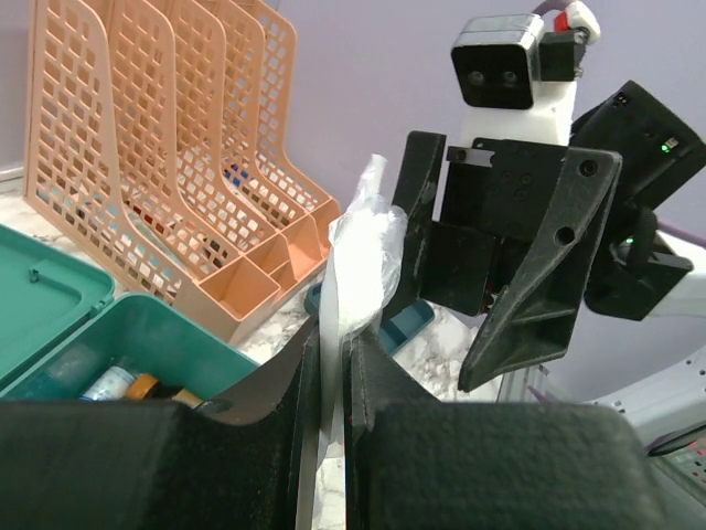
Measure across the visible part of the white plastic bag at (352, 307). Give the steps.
True size ≈ 1.8 cm
Opposite edges: (320, 303), (380, 311)
Size in the image = sqrt((380 - 320)^2 + (311 - 303)^2) = 61 px
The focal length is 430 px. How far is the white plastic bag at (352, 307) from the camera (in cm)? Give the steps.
Depth = focal length * true size / size in the image = 430 * 1.8 / 61 = 12.7 cm
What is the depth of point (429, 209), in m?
0.24
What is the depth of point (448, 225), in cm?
25.0
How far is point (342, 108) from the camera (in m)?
0.80
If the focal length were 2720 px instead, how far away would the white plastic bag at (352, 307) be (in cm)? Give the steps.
Depth = focal length * true size / size in the image = 2720 * 1.8 / 61 = 80.3 cm
